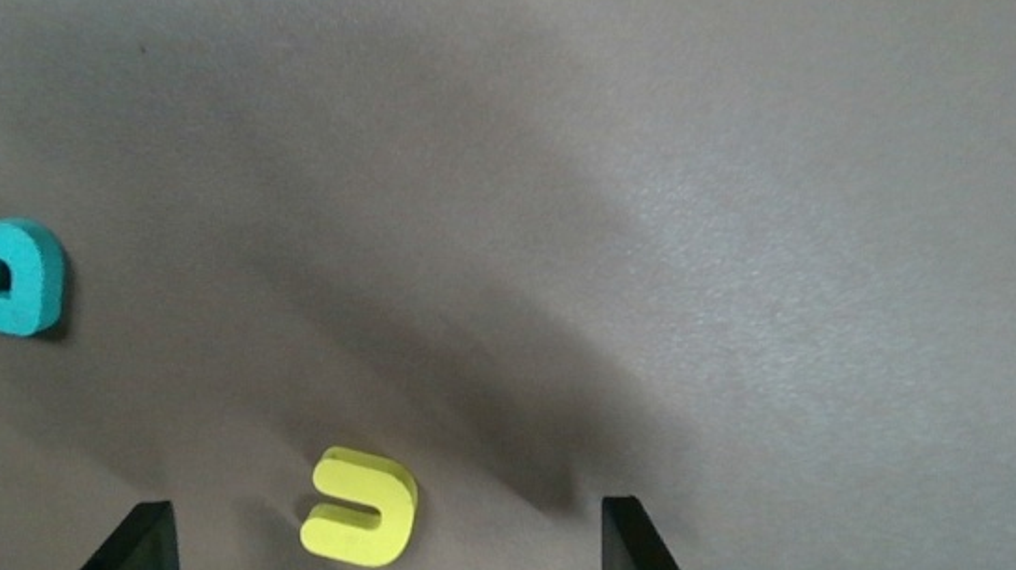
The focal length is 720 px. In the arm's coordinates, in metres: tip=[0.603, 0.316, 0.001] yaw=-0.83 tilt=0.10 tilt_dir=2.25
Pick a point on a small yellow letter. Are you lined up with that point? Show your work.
Small yellow letter: at (358, 505)
Where the gripper would land: (391, 509)
Error right in the image ≈ -0.008 m
Error up in the image ≈ -0.001 m
Image right, in the arm's axes = (cos(yaw), sin(yaw)) = (cos(-0.83), sin(-0.83)) = (0.675, -0.738)
Image up, in the arm's axes = (-sin(yaw), cos(yaw)) = (0.738, 0.675)
Move = error right × image right + error up × image up = -0.008 × (0.675, -0.738) + (-0.001) × (0.738, 0.675) = (-0.006, 0.005) m
New position = tip + move = (0.603, 0.316) + (-0.006, 0.005) = (0.597, 0.321) m
Distance to move = √((-0.006)² + 0.005²) = 0.008 m
Lined up (within 0.02 m)? 0.008 < 0.02, so yes
